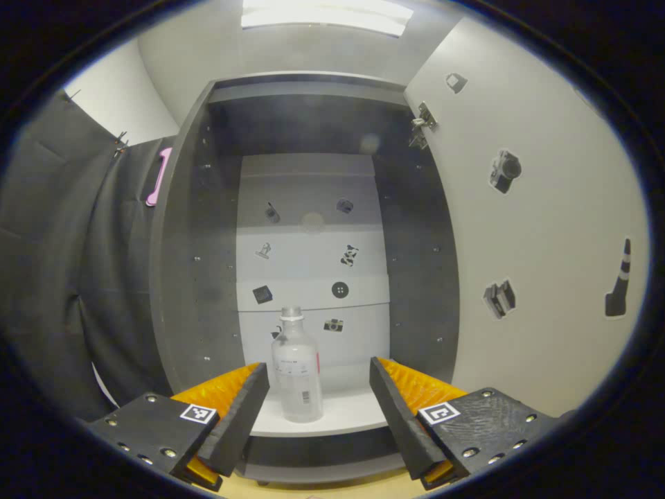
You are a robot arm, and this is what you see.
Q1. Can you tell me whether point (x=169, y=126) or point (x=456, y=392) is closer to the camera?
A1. point (x=456, y=392)

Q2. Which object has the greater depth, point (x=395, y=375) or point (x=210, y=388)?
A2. point (x=395, y=375)

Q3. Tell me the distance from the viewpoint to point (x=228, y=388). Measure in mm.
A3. 91

